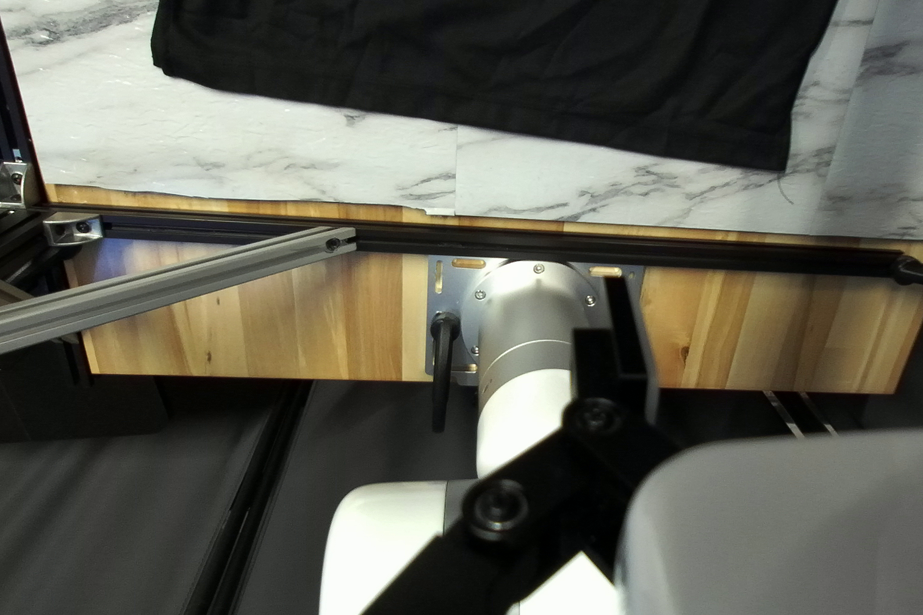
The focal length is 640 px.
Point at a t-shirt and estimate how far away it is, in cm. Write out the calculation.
Pixel: (634, 53)
Opposite edges: (155, 63), (807, 63)
Size in pixels = 807 - 155 = 652 px
True size ~ 47.2 cm
Depth = focal length * true size / size in pixels = 640 * 47.2 / 652 = 46.3 cm
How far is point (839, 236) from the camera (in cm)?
56.4
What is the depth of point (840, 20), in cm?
48.1
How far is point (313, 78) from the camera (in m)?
0.463
